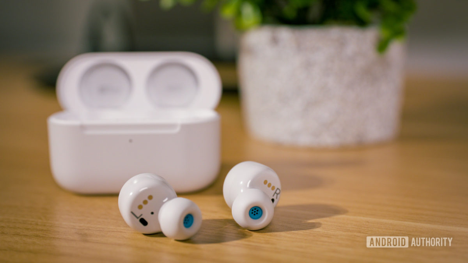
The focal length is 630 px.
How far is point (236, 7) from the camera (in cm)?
28.3
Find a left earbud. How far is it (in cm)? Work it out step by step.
Position in the image: (157, 207)
Endpoints: (120, 190), (199, 228)
Apparent size = √((199 - 120)² + (228 - 190)²) = 88 px
True size ≈ 2.6 cm
Distance from the camera = focal length · true size / apparent size = 630 · 2.6 / 88 = 18.6 cm
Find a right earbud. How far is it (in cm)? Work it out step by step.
Position in the image: (252, 194)
Endpoints: (248, 161), (255, 230)
Apparent size = √((255 - 248)² + (230 - 161)²) = 69 px
True size ≈ 2.2 cm
Distance from the camera = focal length · true size / apparent size = 630 · 2.2 / 69 = 20.1 cm
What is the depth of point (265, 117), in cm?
29.9
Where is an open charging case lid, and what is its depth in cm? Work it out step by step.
Position in the image: (138, 83)
Endpoints: (56, 85), (219, 81)
Apparent size = √((219 - 56)² + (85 - 81)²) = 163 px
True size ≈ 6.8 cm
Distance from the camera = focal length · true size / apparent size = 630 · 6.8 / 163 = 26.3 cm
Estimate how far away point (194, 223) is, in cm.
18.3
